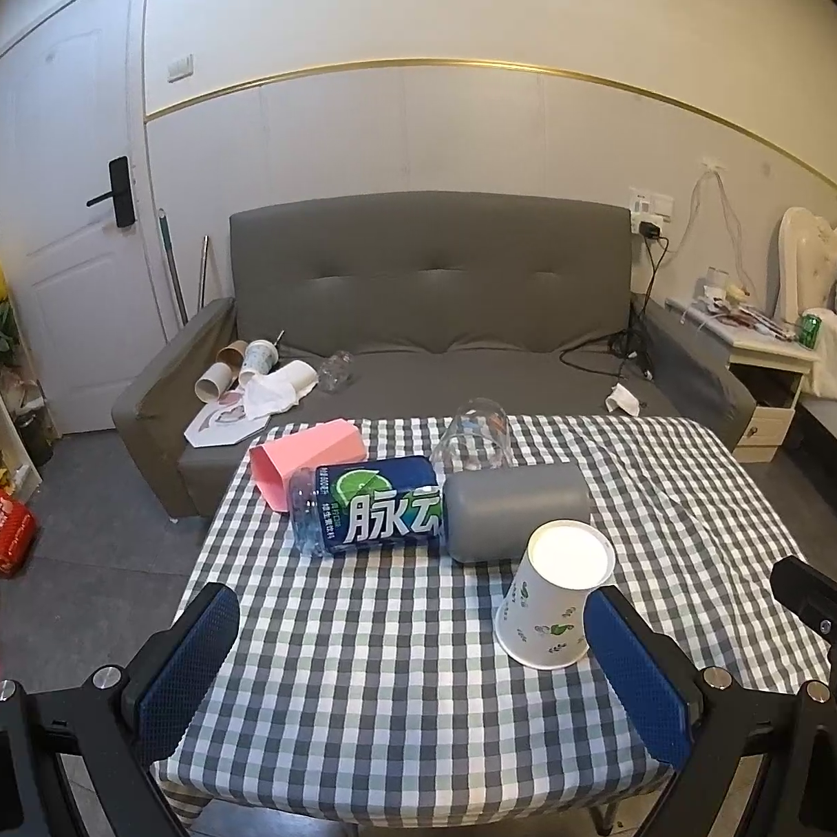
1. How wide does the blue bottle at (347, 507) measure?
63 mm
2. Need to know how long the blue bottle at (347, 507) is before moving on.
111 mm
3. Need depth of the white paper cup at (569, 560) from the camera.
226 mm
